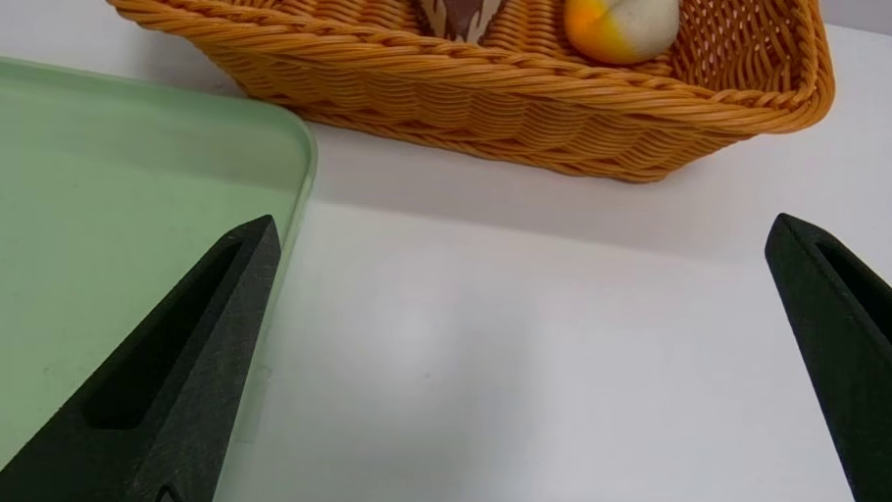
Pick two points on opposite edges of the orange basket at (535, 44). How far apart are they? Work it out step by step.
Physical size ≈ 26.2 cm
Edge pixels: (193, 44), (825, 44)
Size in the image = 825 - 193 = 632 px
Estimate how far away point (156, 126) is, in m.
0.31
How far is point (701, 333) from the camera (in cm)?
29.1
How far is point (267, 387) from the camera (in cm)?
25.4
